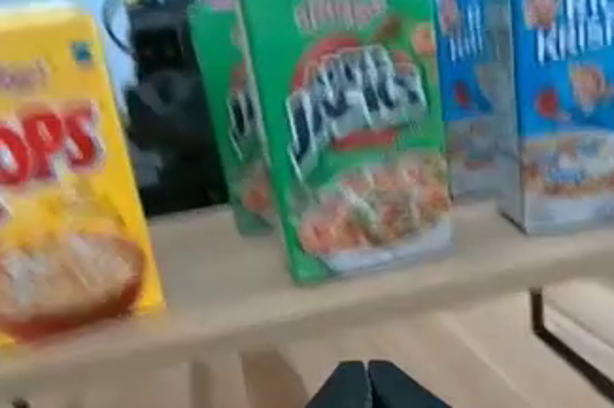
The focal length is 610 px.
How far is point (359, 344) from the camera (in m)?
0.522
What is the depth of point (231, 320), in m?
0.246
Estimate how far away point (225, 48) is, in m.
0.332
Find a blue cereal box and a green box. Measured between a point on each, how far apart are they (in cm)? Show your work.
Blue cereal box: at (601, 4), depth ≈ 25.5 cm
Green box: at (333, 8), depth ≈ 24.0 cm
Gap in the image plane ≈ 11.4 cm
Depth gap = 25.5 - 24.0 = 1.5 cm
Straight-line distance = sqrt(gap in the image plane^2 + depth gap^2) = sqrt(11.4^2 + 1.5^2) = 11.5 cm
